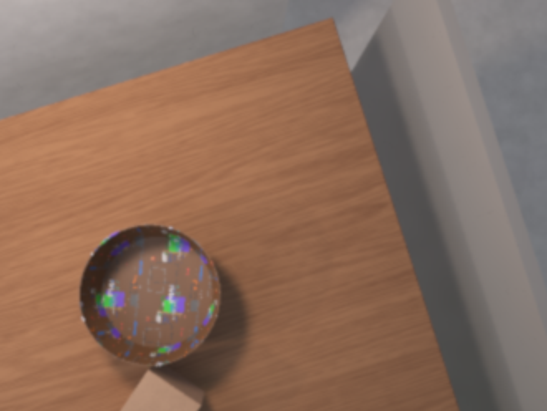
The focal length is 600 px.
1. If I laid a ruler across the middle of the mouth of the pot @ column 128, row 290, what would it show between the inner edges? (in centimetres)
19.7 cm
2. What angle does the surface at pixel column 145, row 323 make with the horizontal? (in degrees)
0°
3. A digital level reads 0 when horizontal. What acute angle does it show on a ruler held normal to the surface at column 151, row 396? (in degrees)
90°
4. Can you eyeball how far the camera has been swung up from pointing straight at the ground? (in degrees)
7°
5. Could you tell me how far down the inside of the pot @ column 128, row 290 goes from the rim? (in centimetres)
8.8 cm
